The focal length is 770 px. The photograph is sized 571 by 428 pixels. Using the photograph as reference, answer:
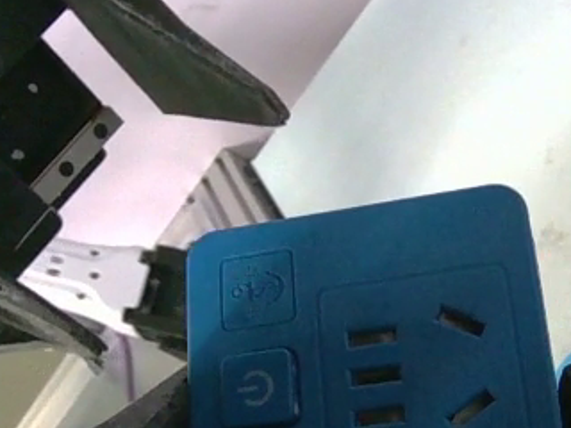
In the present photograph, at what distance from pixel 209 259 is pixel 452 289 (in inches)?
1.65

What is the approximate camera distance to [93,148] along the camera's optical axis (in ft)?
1.008

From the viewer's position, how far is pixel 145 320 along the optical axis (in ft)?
1.904

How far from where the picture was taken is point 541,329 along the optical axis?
0.369ft

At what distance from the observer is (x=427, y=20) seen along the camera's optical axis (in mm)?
723

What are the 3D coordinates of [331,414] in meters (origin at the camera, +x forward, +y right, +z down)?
(0.116, 0.007, 0.031)

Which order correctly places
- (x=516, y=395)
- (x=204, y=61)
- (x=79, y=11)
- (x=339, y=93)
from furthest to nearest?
(x=339, y=93)
(x=79, y=11)
(x=204, y=61)
(x=516, y=395)

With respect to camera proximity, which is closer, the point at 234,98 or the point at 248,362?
the point at 248,362

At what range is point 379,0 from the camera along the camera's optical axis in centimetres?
80.2

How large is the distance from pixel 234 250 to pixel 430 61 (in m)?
0.596

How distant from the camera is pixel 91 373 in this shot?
3.093 ft

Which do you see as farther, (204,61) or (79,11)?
(79,11)

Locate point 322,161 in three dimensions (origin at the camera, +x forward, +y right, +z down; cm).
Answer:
(76.5, 3.8, -5.1)

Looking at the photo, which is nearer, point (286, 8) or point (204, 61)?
point (204, 61)

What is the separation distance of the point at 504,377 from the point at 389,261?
0.087ft

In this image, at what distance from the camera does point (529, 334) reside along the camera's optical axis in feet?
0.370

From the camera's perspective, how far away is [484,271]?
0.391 feet

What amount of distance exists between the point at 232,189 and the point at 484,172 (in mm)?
356

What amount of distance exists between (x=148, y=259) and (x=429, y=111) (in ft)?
0.882

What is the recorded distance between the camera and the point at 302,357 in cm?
12.1

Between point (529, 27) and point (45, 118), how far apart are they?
434mm

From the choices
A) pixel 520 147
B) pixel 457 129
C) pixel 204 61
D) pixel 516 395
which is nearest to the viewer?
pixel 516 395

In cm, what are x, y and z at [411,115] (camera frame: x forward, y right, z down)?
(68.6, 11.4, -8.8)
